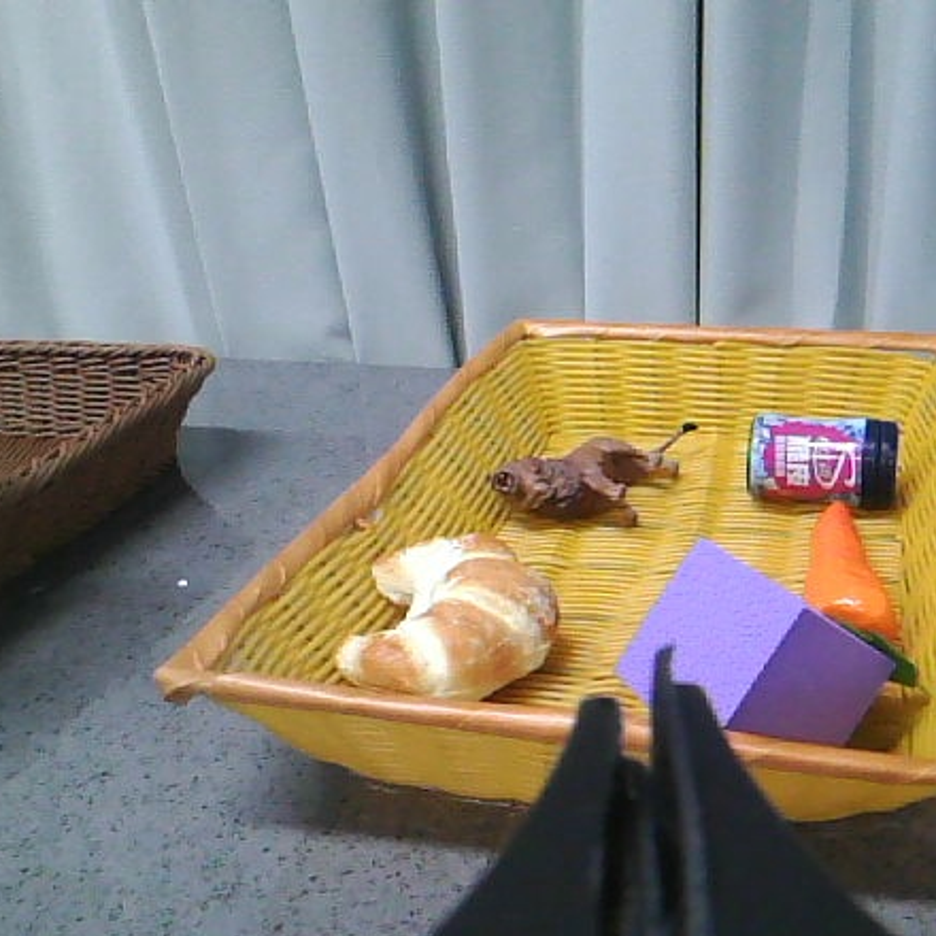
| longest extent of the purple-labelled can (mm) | 76 |
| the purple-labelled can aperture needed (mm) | 43 |
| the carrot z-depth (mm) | 437 |
